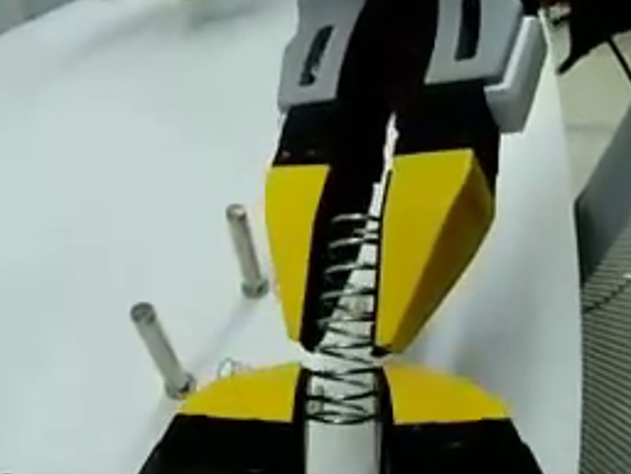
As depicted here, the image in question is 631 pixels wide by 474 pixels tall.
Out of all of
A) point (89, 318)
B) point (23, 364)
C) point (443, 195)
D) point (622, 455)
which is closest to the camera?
point (443, 195)

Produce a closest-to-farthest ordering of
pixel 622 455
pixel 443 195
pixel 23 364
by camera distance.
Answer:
1. pixel 443 195
2. pixel 622 455
3. pixel 23 364

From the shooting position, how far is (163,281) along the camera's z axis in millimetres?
322

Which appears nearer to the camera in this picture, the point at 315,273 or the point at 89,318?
the point at 315,273

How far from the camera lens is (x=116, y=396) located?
0.253 metres

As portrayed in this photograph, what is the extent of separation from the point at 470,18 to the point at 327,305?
0.091 metres

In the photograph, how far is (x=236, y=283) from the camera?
0.314m

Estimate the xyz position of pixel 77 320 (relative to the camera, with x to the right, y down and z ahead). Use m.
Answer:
(-0.147, 0.058, 0.299)

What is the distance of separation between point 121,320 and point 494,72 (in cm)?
25.7

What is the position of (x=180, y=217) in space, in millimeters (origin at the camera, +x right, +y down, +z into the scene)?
(-99, -12, 373)

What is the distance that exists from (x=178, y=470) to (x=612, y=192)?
0.305 meters

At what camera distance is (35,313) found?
1.002ft

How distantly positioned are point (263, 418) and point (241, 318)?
0.675 ft

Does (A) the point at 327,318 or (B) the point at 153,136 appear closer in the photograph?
(A) the point at 327,318

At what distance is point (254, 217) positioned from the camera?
36.2 centimetres

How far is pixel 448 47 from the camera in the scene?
0.134 m

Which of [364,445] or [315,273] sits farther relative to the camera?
[364,445]

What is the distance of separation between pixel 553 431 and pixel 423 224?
6.00 inches

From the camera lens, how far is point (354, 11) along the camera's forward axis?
0.159m

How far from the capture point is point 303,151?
0.144 m

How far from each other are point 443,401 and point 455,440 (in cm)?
1.3

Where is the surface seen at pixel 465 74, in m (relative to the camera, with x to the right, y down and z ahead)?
(0.039, -0.041, 0.126)

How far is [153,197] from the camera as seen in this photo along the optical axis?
39.8cm
